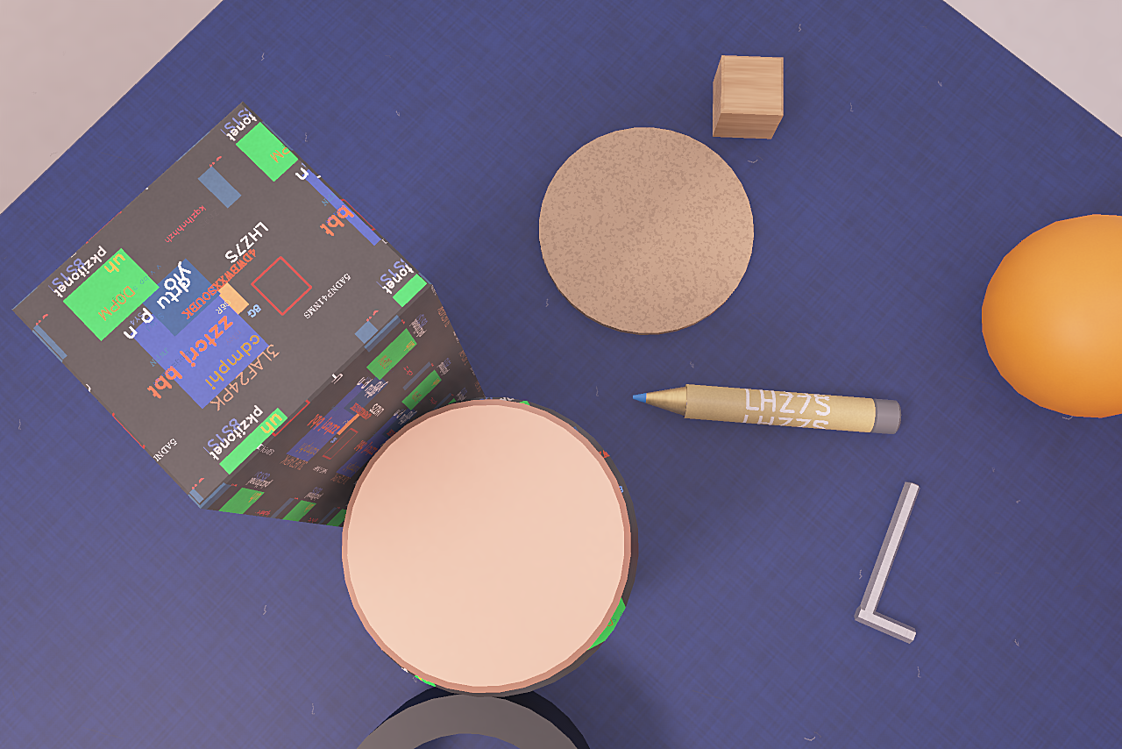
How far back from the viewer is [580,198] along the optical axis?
0.435 meters

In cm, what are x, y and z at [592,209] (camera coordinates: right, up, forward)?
(1.4, 7.3, 43.4)

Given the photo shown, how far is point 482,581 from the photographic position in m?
0.277

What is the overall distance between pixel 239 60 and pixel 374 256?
272 mm

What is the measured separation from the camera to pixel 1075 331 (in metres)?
0.360

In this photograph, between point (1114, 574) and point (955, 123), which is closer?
point (1114, 574)

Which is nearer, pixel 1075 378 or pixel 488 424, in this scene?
pixel 488 424

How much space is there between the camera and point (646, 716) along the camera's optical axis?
39.9 centimetres

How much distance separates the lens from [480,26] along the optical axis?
45.4 cm

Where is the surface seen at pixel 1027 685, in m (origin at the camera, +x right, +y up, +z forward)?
(0.190, -0.127, 0.401)

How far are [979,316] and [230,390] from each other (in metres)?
0.331

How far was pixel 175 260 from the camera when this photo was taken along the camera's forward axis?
22.7 cm

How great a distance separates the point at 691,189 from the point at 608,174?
3.7 cm

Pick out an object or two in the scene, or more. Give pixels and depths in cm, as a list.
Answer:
- hex key (884, 569): 40.4 cm
- box (252, 329): 22.4 cm

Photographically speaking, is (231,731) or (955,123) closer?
(231,731)

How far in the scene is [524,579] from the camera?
0.910 feet

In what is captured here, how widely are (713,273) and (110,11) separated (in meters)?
0.428

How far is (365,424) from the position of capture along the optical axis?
27.6 cm
